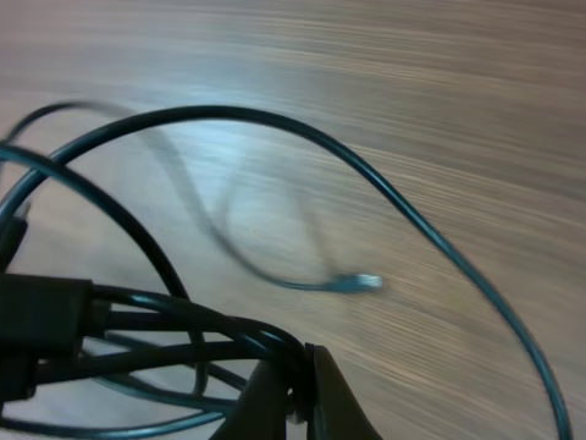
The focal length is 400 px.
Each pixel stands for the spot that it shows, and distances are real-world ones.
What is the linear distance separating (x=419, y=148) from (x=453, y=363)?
147mm

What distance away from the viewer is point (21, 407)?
39.6 cm

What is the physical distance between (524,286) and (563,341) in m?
0.04

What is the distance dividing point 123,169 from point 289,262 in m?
0.19

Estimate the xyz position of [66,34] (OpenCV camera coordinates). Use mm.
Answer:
(-245, -200, 428)

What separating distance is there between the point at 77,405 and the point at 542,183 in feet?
1.40

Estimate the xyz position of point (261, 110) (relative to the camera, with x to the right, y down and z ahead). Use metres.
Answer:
(-0.026, -0.090, 0.328)

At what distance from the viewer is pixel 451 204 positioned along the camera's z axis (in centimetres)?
26.7

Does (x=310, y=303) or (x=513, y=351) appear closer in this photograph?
(x=513, y=351)

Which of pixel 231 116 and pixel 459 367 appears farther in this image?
pixel 231 116

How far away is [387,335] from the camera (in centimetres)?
27.4

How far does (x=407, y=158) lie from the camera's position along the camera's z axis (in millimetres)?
281

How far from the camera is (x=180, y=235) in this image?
13.61 inches

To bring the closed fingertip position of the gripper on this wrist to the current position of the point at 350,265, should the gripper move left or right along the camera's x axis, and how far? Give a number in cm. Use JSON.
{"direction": "right", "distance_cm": 4.1}

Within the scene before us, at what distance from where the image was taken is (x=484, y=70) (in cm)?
26.8

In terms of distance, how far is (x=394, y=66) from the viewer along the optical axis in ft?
0.95

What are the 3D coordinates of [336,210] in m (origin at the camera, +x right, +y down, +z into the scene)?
(0.033, -0.007, 0.296)

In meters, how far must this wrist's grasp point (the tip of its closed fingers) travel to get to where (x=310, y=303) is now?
0.20

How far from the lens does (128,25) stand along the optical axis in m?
0.40

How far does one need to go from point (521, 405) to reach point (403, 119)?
0.663 ft

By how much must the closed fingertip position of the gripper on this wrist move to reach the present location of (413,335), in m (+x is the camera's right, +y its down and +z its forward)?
(0.080, 0.044, 0.173)

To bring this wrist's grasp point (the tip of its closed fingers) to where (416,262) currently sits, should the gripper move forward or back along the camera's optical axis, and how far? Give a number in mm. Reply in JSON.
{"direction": "forward", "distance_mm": 177}

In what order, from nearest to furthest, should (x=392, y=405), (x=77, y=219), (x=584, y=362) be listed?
(x=584, y=362), (x=392, y=405), (x=77, y=219)

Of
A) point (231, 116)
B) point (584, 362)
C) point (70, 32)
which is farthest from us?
point (70, 32)

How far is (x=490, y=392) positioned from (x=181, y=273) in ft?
0.81

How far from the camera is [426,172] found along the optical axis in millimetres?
275

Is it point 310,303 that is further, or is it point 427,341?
point 310,303
